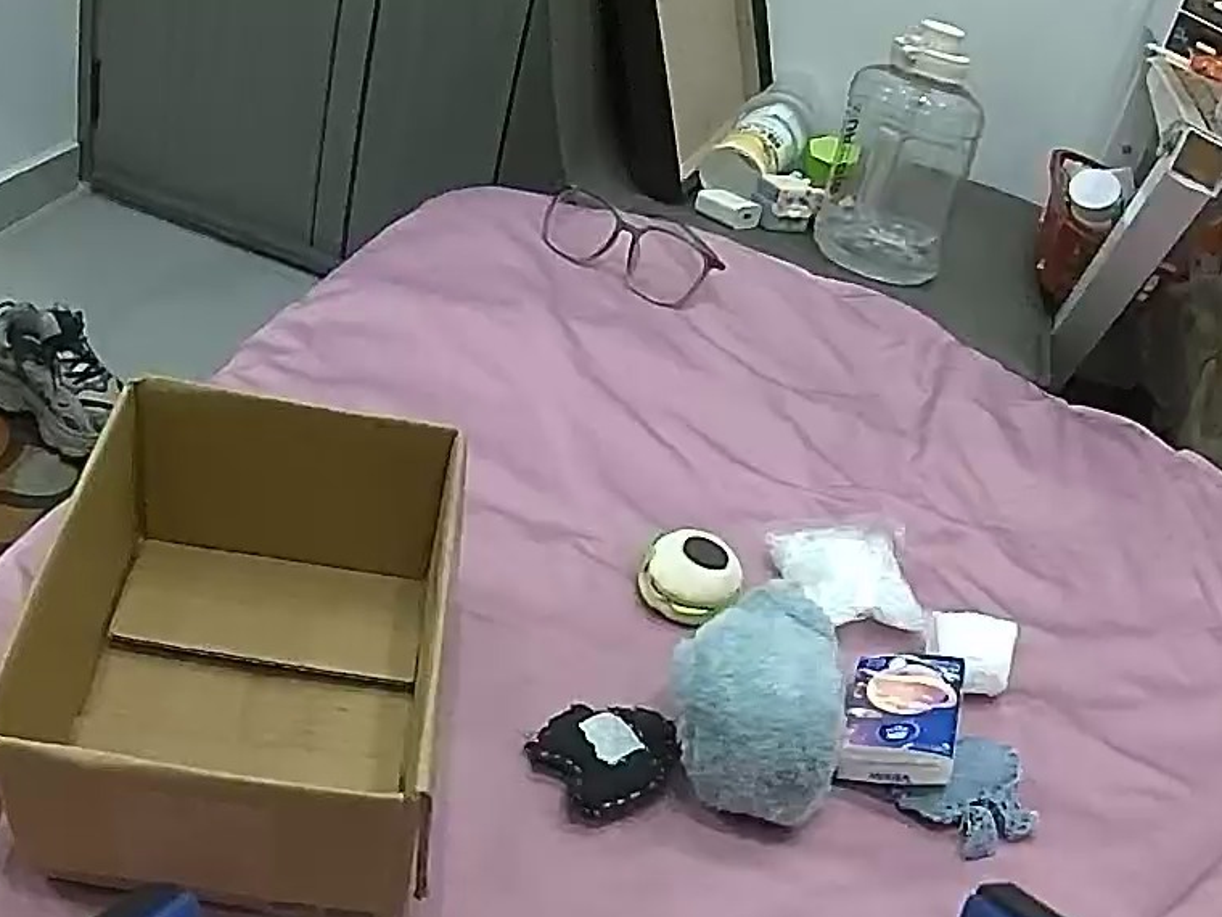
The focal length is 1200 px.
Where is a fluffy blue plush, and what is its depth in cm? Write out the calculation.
Location: (756, 719)
Endpoints: (756, 586), (756, 822)
Apparent size = 822 - 586 = 236 px
Actual size ≈ 10.4 cm
Distance from the camera = focal length * actual size / apparent size = 1200 * 10.4 / 236 = 52.9 cm
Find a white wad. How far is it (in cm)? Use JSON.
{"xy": [975, 652], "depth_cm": 58.4}
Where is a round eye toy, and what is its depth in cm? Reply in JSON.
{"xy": [688, 570], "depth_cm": 60.2}
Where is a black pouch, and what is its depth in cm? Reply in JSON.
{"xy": [606, 761], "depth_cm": 51.7}
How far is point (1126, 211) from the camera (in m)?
0.88
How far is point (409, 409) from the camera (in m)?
0.69
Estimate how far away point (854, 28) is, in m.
1.22
